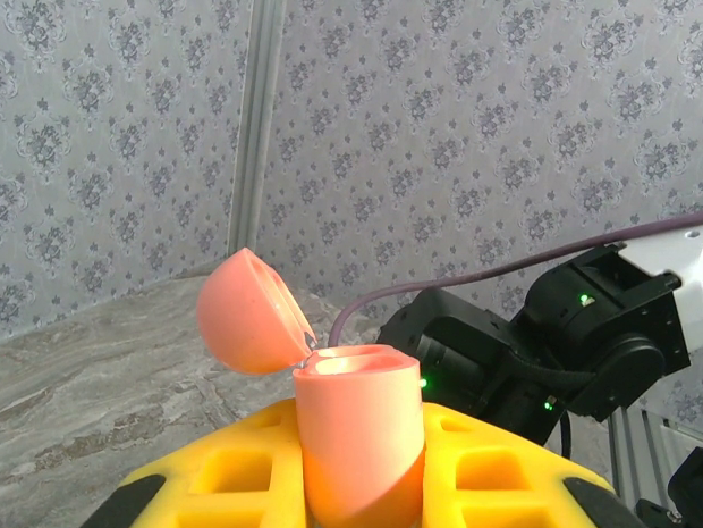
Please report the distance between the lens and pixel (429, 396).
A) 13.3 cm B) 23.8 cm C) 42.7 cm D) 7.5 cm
B)
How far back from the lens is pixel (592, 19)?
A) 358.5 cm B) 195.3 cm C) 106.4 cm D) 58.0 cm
D)
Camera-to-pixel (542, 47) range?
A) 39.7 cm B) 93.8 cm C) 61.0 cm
C)
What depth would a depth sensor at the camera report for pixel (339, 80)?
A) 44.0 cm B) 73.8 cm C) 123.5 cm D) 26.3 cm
B)
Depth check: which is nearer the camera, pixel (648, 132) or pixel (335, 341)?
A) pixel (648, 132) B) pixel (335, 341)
B)
